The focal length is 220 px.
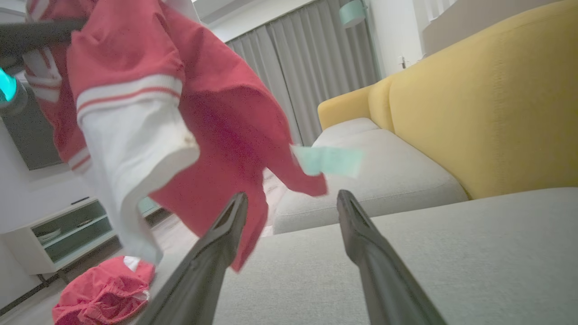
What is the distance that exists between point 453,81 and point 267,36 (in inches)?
142.37

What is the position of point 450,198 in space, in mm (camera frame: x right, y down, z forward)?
(420, 49, 572)

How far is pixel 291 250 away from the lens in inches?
16.39

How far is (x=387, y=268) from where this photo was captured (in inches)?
2.72

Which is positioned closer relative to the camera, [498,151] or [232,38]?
[498,151]

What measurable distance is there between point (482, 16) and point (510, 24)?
2.042 ft

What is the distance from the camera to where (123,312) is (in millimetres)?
369

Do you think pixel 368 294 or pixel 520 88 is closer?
pixel 368 294

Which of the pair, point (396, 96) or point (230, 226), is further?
point (396, 96)

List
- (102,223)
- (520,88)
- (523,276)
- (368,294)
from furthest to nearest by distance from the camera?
1. (102,223)
2. (520,88)
3. (523,276)
4. (368,294)

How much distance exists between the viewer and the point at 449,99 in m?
0.595

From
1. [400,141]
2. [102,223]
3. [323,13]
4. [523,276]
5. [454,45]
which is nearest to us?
[523,276]

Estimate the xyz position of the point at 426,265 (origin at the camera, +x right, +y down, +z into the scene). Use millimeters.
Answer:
(178, 110, 284)

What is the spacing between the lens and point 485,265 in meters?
0.257

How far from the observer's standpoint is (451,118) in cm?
60.8

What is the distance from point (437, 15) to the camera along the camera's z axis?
1.377m

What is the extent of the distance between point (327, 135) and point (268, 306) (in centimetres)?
195.1

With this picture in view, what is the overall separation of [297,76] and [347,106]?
128.8 cm

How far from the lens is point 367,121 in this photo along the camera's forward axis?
2.201 metres

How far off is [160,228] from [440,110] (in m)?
2.389

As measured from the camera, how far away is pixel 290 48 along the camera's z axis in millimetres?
3467

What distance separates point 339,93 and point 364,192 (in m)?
3.277

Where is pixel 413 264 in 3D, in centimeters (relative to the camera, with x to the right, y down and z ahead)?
(16.5, 11.2, 29.2)
